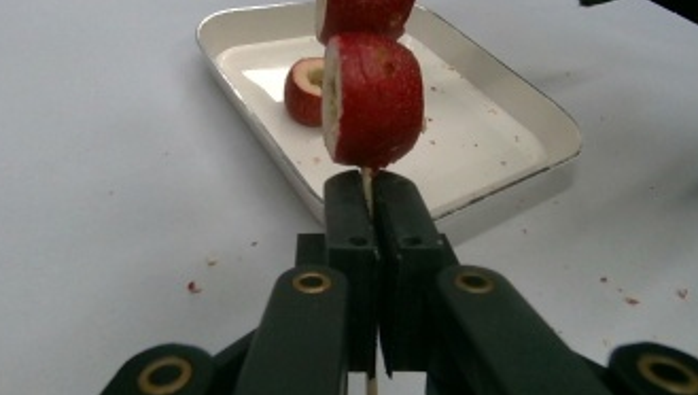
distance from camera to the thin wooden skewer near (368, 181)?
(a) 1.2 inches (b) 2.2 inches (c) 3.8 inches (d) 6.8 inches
(c)
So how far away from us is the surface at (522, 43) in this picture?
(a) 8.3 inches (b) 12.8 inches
(b)
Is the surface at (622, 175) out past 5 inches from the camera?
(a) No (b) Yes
(b)
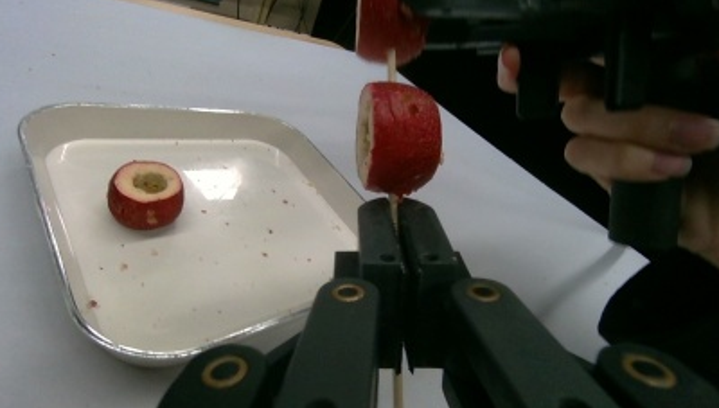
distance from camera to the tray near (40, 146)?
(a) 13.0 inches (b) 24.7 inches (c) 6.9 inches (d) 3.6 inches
(c)
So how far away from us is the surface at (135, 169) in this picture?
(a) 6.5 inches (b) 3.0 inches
(a)
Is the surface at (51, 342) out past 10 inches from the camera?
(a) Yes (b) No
(b)
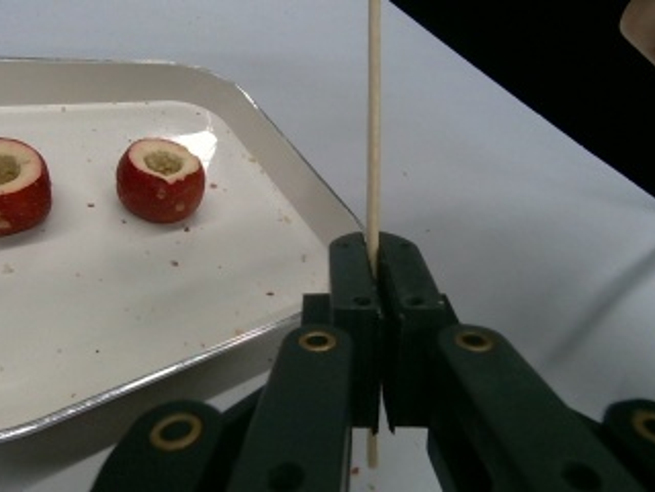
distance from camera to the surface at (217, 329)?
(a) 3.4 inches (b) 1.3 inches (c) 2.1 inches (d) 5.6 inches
(d)
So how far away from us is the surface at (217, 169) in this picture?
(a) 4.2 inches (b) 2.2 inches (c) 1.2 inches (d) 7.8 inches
(d)
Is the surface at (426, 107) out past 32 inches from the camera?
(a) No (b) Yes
(a)
